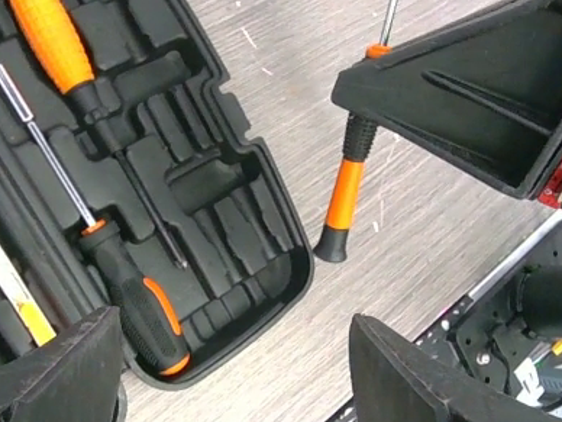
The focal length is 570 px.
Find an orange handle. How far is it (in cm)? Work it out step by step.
Location: (44, 19)
Opposite edges: (30, 43), (72, 21)
Apparent span = √((72 − 30)² + (43 − 21)²) = 47 px
Physical span ≈ 2.7 cm
Distance = focal length × physical span / apparent span = 570 × 2.7 / 47 = 32.7 cm
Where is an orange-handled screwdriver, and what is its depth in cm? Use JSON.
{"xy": [359, 128], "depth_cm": 23.4}
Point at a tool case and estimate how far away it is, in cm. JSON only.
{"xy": [210, 179], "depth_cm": 37.3}
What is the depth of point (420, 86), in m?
0.208
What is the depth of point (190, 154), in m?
0.353
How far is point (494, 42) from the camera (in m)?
0.191
